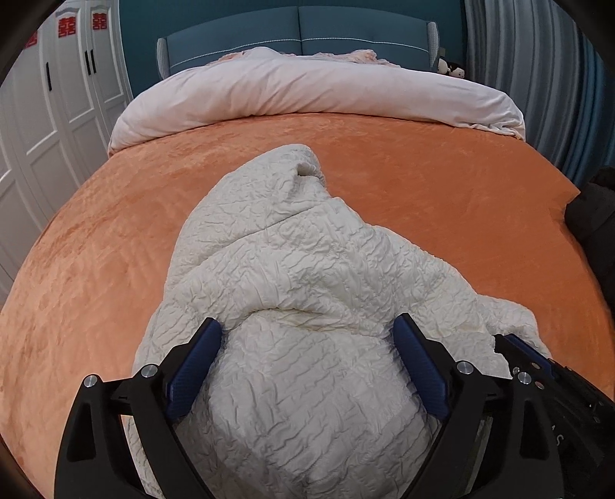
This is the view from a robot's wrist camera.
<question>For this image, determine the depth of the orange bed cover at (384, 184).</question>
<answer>Roughly 29.8 centimeters.</answer>
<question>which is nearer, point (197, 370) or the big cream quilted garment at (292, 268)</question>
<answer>Point (197, 370).</answer>
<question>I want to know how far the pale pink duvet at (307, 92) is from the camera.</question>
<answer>Roughly 53.8 centimeters.</answer>
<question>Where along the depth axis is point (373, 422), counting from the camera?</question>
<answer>Roughly 8.0 centimeters.</answer>
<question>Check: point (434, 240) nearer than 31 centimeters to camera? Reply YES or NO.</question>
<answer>YES.</answer>
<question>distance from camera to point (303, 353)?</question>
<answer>Roughly 10.2 centimeters.</answer>
